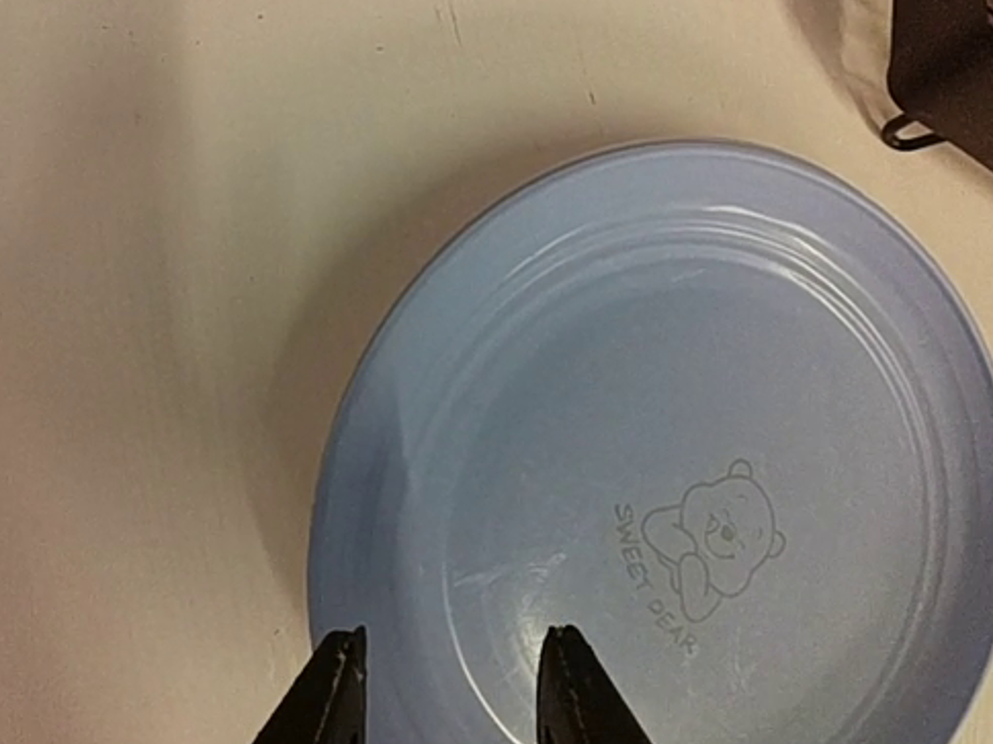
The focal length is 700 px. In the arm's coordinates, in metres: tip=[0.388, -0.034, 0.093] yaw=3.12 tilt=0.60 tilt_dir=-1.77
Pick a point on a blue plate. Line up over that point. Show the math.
Blue plate: at (678, 482)
Where the gripper would land: (424, 577)
Gap right in the image ≈ 0.065 m
Gap up in the image ≈ 0.019 m
Image right, in the arm's axes = (cos(yaw), sin(yaw)) = (cos(3.12), sin(3.12)) = (-1.000, 0.022)
Image up, in the arm's axes = (-sin(yaw), cos(yaw)) = (-0.022, -1.000)
Move = gap right × image right + gap up × image up = 0.065 × (-1.000, 0.022) + 0.019 × (-0.022, -1.000) = (-0.065, -0.018) m
Target = tip + move = (0.388, -0.034) + (-0.065, -0.018) = (0.323, -0.052) m
Distance to move = √((-0.065)² + (-0.018)²) = 0.067 m
Lined up before the move (within 0.02 m)? 0.067 ≥ 0.02, so no
